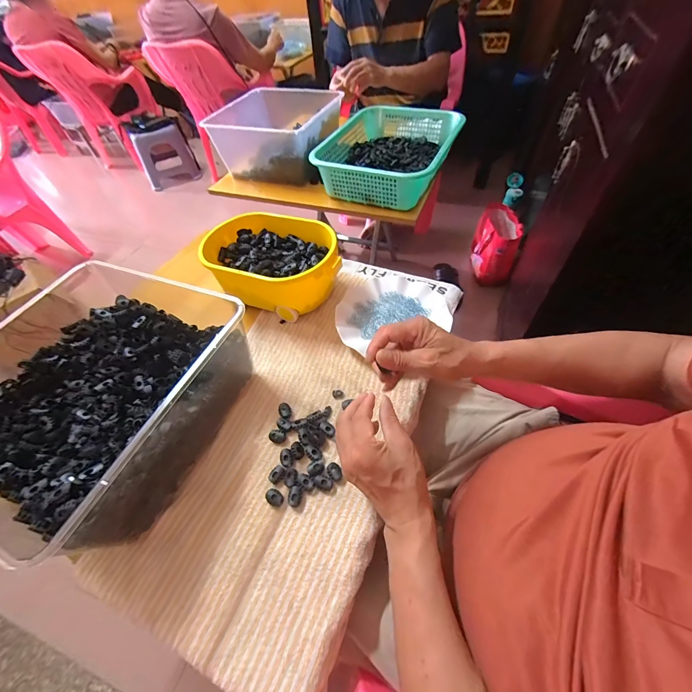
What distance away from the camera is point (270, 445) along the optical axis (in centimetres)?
42.6

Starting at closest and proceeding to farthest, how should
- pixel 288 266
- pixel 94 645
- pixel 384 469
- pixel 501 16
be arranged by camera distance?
pixel 384 469
pixel 288 266
pixel 94 645
pixel 501 16

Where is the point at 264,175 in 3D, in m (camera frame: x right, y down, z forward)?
(-0.221, -0.464, 0.858)

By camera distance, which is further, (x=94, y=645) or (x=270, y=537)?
(x=94, y=645)

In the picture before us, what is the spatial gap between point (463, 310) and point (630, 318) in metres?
0.703

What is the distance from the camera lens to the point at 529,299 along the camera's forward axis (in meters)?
1.331

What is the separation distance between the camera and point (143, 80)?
2046 mm

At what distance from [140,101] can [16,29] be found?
1.816ft

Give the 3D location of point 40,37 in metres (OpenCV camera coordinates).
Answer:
(-1.595, -1.611, 1.646)

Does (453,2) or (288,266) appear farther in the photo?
(453,2)

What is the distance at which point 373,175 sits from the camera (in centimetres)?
69.2

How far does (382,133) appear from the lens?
3.040 feet

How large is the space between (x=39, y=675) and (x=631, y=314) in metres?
1.462

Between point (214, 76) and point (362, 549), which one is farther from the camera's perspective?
point (214, 76)

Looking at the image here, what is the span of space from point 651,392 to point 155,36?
81.98 inches

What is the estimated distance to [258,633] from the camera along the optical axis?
0.312m

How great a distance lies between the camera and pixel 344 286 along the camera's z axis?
604 millimetres

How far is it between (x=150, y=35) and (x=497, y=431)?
204.0cm

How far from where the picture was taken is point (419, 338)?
14.09 inches

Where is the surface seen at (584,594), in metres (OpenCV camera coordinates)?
(0.165, 0.172, 0.218)

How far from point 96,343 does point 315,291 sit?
329 millimetres

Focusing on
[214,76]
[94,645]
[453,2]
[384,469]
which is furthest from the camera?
[214,76]

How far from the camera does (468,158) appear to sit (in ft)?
5.753
